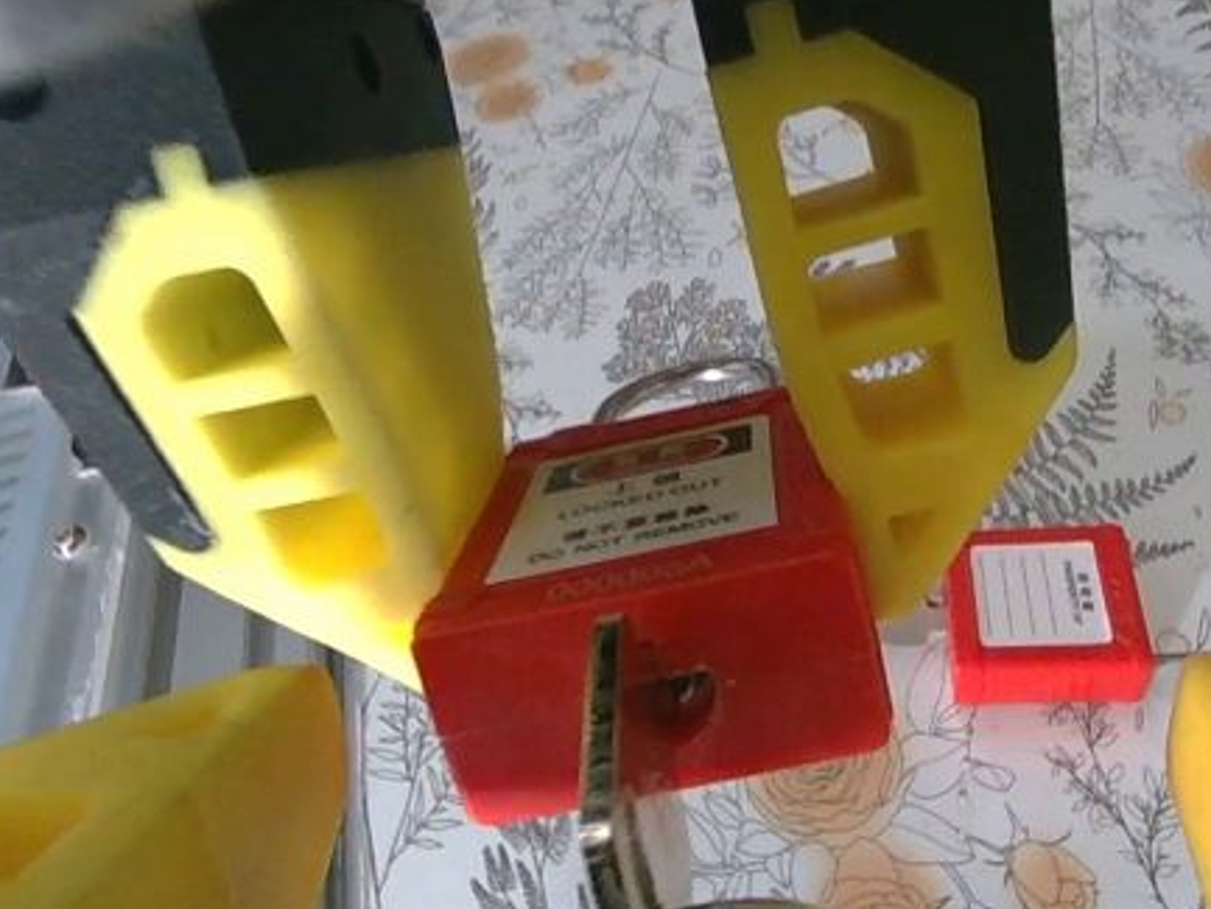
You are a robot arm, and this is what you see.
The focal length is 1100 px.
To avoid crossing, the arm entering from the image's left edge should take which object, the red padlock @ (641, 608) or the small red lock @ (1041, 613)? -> the red padlock
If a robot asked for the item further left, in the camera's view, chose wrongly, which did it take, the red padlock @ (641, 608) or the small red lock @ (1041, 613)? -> the small red lock
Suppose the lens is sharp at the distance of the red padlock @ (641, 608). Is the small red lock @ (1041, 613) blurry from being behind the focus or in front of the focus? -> behind the focus
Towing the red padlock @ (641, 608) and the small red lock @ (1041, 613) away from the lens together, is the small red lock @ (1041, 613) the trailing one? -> no
